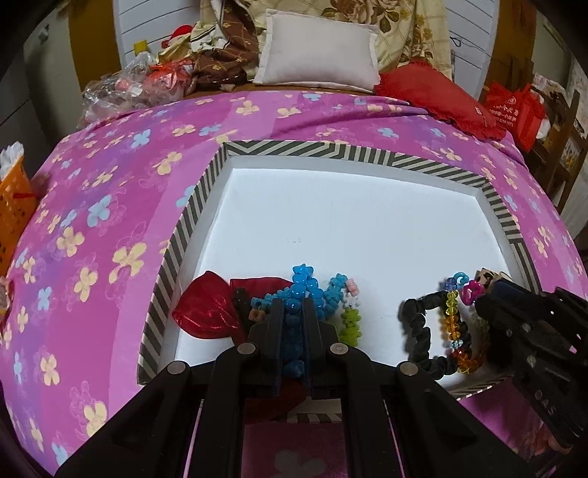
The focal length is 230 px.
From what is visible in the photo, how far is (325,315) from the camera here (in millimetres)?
140

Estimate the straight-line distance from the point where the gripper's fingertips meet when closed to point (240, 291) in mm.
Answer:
34

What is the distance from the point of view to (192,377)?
2.51 inches

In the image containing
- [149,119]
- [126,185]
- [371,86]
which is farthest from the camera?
[371,86]

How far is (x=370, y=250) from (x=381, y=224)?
3.4cm

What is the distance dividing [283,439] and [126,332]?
0.453ft

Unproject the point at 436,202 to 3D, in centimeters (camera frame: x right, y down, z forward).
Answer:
(16.1, -5.1, 21.7)

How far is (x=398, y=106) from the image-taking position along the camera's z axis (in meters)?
0.35

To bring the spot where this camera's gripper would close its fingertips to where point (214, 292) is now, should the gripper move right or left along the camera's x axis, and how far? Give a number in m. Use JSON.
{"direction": "left", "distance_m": 0.051}

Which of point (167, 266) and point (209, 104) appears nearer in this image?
point (167, 266)

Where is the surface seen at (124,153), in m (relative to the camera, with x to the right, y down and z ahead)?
(-0.294, -0.161, 0.283)

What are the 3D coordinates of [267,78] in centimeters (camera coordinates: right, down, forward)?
(-8.2, -51.7, 55.1)

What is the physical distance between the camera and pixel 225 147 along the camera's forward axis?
0.21 m

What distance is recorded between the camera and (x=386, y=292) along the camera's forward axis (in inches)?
6.20

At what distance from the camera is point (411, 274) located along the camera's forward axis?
0.546ft

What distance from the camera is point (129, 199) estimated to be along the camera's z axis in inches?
8.14

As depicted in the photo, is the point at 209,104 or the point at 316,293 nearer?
the point at 316,293

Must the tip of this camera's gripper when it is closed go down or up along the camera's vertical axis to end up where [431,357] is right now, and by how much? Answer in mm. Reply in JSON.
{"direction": "down", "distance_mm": 45}

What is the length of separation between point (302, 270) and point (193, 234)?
87 millimetres

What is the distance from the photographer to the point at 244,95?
40.5 centimetres

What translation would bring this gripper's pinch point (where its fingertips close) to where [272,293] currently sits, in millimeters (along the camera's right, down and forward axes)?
(-14, -5, 10)

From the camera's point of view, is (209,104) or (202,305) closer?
(202,305)

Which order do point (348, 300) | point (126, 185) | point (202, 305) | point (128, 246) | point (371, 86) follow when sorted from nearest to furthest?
point (202, 305)
point (348, 300)
point (128, 246)
point (126, 185)
point (371, 86)

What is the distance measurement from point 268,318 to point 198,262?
9.4 centimetres

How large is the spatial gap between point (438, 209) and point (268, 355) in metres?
0.23

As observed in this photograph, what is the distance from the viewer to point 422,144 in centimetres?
30.8

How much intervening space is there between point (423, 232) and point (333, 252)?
0.10 meters
